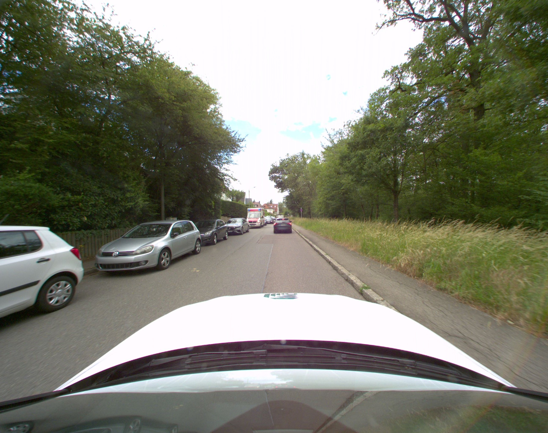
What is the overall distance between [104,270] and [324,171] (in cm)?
2772

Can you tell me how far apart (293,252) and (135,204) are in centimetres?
752

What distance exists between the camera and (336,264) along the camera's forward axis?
6055 millimetres

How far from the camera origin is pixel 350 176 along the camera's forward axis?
594 inches

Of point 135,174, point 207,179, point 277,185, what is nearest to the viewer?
point 135,174

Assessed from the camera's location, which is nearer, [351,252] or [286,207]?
[351,252]

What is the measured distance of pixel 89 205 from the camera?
7416mm

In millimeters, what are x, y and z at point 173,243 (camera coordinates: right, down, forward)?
(-3424, 912, 6750)

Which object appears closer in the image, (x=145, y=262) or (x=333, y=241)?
(x=145, y=262)

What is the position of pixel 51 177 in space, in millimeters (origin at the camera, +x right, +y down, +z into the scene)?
(-7574, -1248, 6848)

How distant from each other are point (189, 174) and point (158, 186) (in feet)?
6.90

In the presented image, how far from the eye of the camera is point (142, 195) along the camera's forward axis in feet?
32.0

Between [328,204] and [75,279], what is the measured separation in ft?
91.0

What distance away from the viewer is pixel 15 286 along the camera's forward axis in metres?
2.93

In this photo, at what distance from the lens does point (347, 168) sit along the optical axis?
14.1 metres

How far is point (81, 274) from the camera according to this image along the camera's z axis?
397 centimetres

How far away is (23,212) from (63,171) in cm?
210

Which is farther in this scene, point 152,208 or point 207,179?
point 207,179

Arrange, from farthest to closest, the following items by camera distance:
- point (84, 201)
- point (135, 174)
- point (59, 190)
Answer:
point (135, 174), point (84, 201), point (59, 190)

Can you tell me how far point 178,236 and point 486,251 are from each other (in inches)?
353

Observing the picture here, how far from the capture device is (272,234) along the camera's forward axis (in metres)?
18.1

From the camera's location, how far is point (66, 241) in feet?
12.7

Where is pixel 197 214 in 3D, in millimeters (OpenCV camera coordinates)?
(-6939, -60, 17760)
